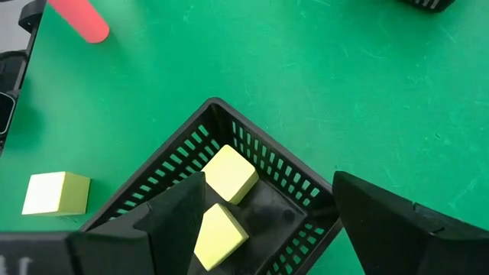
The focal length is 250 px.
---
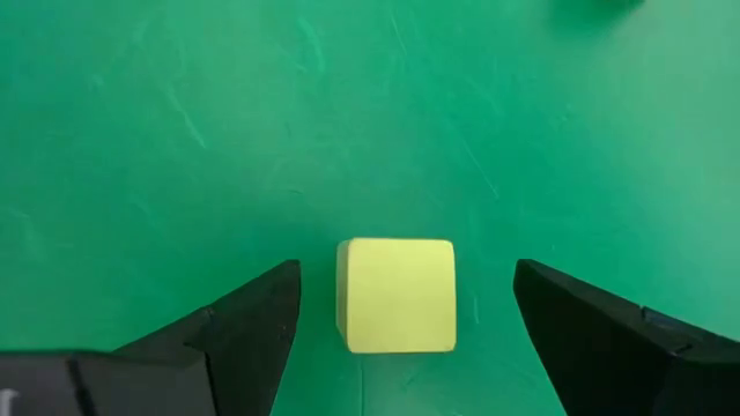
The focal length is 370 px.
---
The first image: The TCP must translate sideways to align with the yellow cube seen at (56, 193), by 159mm left.
